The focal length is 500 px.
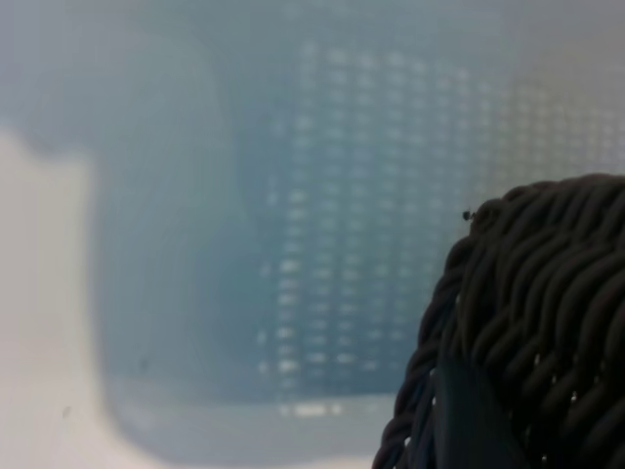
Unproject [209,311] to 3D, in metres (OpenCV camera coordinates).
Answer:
(-0.042, 0.034, 0.194)

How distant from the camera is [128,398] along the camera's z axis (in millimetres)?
184

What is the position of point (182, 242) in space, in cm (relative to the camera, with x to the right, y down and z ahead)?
(-5.1, 0.8, 18.7)

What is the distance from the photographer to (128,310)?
0.181 m

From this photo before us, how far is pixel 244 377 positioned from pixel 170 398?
2.9 cm

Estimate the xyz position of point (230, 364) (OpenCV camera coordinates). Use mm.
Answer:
(-35, 56, 200)

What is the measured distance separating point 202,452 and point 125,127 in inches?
4.96

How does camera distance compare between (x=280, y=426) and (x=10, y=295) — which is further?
(x=280, y=426)

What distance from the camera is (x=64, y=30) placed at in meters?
0.166

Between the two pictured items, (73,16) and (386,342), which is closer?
(73,16)

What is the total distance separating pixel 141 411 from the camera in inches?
7.32

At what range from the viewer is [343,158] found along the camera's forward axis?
21.3 centimetres

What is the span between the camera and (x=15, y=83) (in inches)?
6.34

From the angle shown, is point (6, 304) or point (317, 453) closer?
point (6, 304)

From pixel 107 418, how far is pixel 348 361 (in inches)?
3.84

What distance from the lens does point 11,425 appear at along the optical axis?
16.8 centimetres

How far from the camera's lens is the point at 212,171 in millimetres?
190

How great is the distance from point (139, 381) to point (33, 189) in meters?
0.076

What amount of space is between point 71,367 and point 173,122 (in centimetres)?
9.2

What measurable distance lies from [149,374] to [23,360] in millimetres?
41

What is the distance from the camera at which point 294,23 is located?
7.82 inches
